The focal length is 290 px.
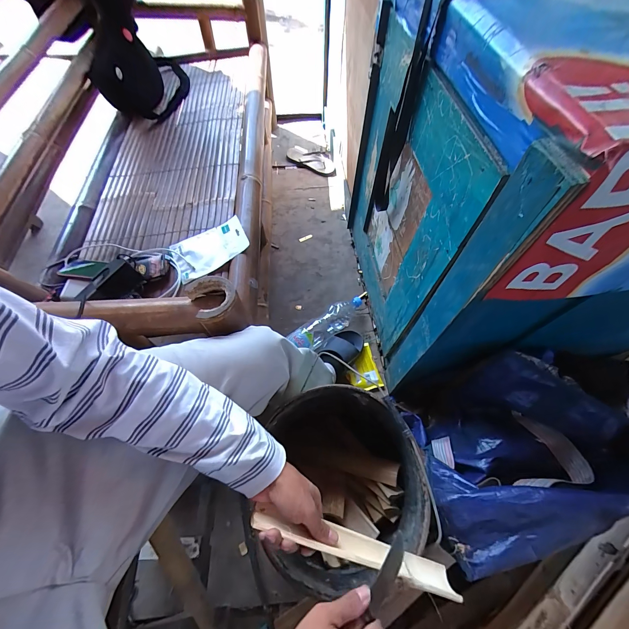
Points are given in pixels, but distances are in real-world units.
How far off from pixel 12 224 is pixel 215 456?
0.930 metres

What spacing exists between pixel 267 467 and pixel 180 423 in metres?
0.118

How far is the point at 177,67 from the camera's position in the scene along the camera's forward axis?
4.005 ft

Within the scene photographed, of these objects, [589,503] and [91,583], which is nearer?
[91,583]

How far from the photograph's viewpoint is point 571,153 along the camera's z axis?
10.33 inches

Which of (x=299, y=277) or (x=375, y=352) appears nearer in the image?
(x=375, y=352)

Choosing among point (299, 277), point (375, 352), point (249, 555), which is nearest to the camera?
point (249, 555)

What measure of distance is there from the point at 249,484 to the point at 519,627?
517 millimetres

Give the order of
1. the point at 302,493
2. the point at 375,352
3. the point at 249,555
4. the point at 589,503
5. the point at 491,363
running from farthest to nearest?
the point at 375,352, the point at 249,555, the point at 491,363, the point at 589,503, the point at 302,493

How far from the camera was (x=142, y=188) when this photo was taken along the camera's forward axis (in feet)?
2.871

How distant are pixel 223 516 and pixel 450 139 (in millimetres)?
955

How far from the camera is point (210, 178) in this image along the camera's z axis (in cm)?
88.6

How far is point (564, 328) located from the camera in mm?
553

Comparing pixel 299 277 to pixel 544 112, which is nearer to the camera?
pixel 544 112

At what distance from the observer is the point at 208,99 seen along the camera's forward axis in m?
1.076

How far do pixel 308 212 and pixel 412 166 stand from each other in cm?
70.8

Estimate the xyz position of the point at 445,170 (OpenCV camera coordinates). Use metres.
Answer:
(0.207, -0.228, 0.459)

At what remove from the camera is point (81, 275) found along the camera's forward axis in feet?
2.350

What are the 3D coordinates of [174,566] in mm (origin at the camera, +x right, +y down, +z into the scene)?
(-239, 431, 496)

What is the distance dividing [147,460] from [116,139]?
1.144 metres

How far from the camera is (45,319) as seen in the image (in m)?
0.276

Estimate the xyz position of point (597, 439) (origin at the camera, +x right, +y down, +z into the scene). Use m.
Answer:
(0.510, 0.226, 0.522)

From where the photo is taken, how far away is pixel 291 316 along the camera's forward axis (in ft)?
3.374
